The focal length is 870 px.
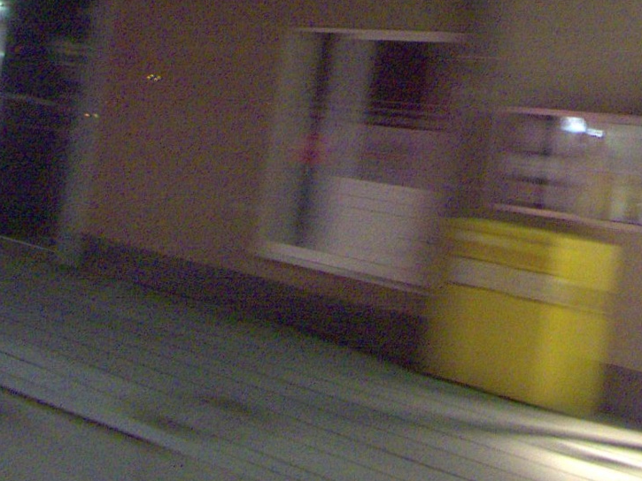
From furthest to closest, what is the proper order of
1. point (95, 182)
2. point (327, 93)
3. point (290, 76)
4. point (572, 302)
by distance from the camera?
point (95, 182) → point (327, 93) → point (290, 76) → point (572, 302)

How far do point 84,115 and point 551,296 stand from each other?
6.13 meters

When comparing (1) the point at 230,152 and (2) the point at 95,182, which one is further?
(2) the point at 95,182

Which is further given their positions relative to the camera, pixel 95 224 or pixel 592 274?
pixel 95 224

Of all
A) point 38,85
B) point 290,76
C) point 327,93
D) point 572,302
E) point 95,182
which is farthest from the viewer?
point 38,85

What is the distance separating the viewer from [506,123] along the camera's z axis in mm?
6911

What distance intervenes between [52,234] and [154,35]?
3.44 m

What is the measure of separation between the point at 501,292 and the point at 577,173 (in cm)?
104

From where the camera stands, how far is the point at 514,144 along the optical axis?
270 inches

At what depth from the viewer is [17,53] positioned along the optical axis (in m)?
11.5

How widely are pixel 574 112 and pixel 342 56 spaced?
3.69m

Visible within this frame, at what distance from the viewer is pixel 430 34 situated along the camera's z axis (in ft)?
25.0

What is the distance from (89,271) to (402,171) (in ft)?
13.8

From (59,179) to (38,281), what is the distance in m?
3.66

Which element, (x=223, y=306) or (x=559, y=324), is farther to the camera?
(x=223, y=306)

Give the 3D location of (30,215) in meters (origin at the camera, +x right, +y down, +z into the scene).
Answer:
(-3.88, -0.34, 12.11)

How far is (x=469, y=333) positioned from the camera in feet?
21.8

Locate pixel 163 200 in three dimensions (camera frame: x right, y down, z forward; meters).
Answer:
(-1.68, -0.42, 9.53)

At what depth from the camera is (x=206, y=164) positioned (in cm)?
916

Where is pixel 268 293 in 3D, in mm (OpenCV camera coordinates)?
(-491, 481, 8558)

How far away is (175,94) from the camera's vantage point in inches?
372

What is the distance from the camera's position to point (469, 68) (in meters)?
7.20

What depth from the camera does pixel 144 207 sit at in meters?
9.70
